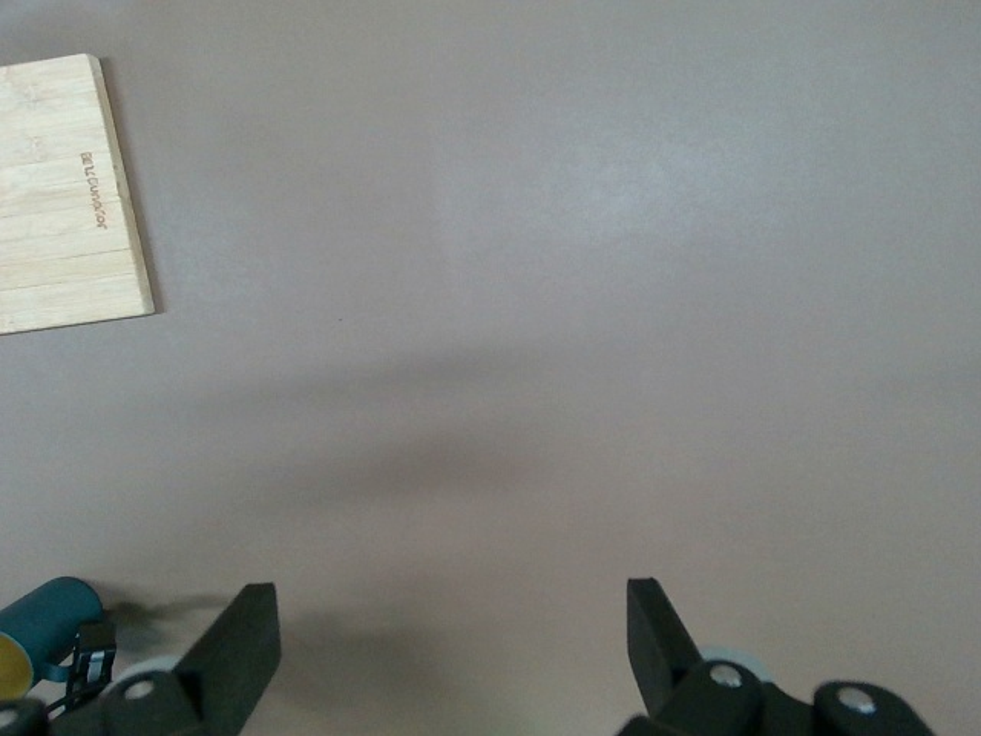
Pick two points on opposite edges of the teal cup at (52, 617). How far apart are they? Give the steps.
Real span ≈ 10.4 cm
Endpoints: (52, 580), (52, 680)
Span in the image = 680 - 580 = 100 px
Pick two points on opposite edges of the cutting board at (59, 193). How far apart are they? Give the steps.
Real span ≈ 23.7 cm
Endpoints: (41, 61), (77, 323)
Span in the image = √((77 - 41)² + (323 - 61)²) = 264 px
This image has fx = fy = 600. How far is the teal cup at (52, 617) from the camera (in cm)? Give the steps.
Depth = focal length · real span / span in the image = 600 · 10.4 / 100 = 62.4 cm
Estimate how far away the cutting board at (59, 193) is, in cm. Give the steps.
Depth = focal length · real span / span in the image = 600 · 23.7 / 264 = 53.9 cm
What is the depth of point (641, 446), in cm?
57.3
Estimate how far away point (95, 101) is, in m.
0.535
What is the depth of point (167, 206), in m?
0.565
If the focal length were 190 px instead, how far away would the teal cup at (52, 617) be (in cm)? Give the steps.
Depth = focal length · real span / span in the image = 190 · 10.4 / 100 = 19.8 cm
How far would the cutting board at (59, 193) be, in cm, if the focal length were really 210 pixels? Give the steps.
Depth = focal length · real span / span in the image = 210 · 23.7 / 264 = 18.9 cm
